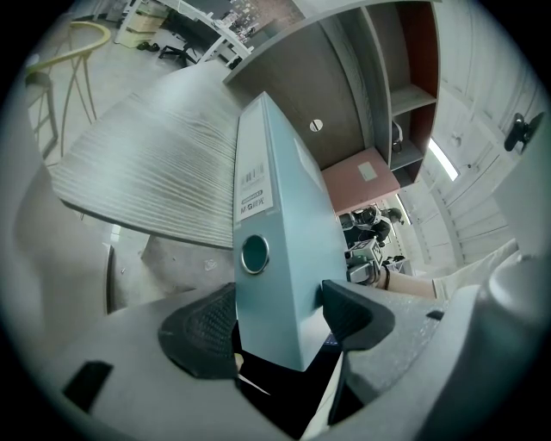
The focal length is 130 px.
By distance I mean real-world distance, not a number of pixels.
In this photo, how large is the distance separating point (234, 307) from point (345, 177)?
24.90 inches

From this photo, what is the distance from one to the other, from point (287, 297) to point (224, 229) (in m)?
0.074

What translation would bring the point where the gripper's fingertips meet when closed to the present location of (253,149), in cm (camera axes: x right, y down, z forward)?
(-3.1, -11.9, 0.5)

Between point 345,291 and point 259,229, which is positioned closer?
point 345,291

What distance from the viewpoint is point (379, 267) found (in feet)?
0.870

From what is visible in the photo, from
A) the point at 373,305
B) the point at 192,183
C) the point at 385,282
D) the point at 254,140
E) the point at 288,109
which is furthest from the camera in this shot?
the point at 288,109

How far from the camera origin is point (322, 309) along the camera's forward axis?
8.4 cm

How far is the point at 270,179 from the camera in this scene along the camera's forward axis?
97mm

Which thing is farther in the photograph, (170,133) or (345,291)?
(170,133)

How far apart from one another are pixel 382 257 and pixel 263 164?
0.392 metres

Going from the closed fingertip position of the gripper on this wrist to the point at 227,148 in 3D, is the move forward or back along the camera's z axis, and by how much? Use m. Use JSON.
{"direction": "forward", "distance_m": 0.034}

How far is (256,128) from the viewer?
0.121m

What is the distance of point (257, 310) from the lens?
0.238 feet

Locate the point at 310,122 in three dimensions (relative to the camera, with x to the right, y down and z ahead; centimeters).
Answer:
(12.1, -35.8, 41.6)

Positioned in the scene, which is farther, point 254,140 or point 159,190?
point 254,140

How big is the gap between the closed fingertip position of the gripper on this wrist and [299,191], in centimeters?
7.8

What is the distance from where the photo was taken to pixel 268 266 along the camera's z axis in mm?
78

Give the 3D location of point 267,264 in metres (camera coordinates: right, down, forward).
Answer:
(-0.007, 0.029, 0.079)

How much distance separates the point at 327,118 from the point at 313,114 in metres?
0.057

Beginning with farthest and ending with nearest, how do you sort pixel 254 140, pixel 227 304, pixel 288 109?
pixel 288 109
pixel 254 140
pixel 227 304

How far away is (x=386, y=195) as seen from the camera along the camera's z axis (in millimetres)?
438

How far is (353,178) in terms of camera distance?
52.3cm

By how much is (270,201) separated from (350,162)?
62.9 cm

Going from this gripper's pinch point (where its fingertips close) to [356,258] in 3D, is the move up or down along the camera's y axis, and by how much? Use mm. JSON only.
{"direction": "down", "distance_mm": 52}

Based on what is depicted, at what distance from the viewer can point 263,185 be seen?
0.099 meters

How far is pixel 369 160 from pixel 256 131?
0.595 m

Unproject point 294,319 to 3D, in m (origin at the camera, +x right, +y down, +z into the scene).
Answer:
(0.009, 0.055, 0.060)
